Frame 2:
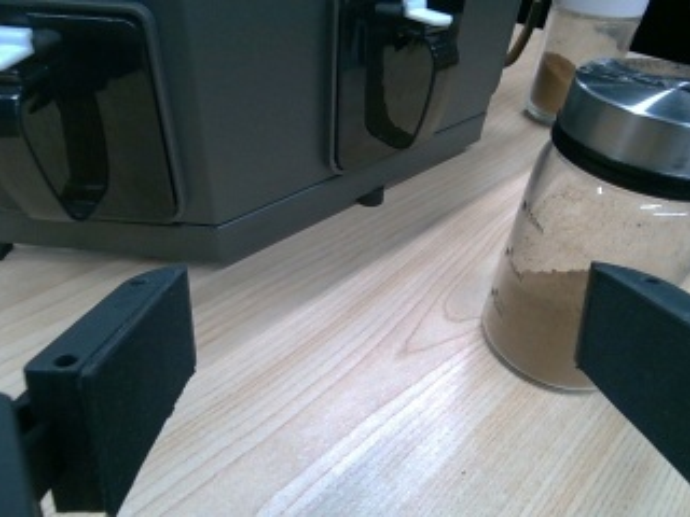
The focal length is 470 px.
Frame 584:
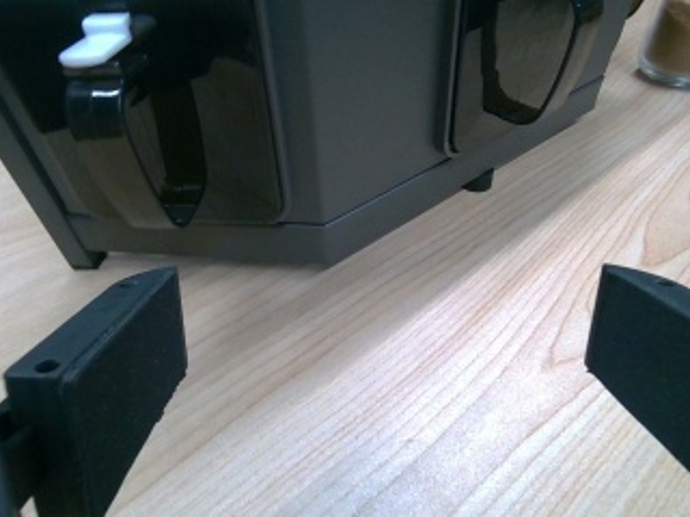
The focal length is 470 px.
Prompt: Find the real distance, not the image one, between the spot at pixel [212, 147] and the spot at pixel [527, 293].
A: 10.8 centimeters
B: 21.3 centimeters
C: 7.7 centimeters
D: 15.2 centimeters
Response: C

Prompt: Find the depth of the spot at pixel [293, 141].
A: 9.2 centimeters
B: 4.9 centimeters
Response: A

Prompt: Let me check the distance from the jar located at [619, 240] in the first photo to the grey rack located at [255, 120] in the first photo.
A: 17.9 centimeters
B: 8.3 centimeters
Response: B

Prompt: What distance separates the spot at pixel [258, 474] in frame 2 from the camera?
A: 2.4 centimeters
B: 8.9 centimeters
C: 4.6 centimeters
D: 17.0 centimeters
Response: B

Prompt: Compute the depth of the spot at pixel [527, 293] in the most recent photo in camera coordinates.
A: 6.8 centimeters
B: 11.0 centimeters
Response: B

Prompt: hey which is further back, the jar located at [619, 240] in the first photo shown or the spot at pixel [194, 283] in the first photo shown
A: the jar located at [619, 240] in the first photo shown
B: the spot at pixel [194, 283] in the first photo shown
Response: B

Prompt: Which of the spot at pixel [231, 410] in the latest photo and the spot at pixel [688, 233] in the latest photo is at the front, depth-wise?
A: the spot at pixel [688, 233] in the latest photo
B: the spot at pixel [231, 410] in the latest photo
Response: B

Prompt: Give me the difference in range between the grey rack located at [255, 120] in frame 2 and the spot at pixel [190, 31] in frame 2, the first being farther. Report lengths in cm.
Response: 2.1 centimeters

